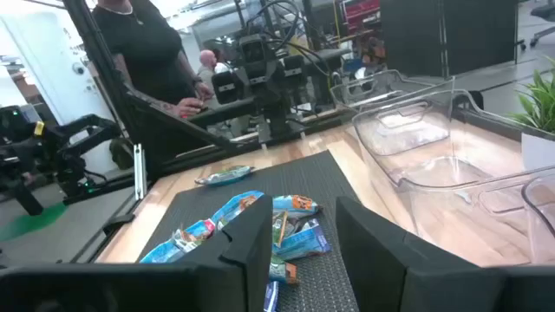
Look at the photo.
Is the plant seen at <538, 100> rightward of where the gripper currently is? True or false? True.
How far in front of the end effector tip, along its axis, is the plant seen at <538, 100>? 0.212 m.
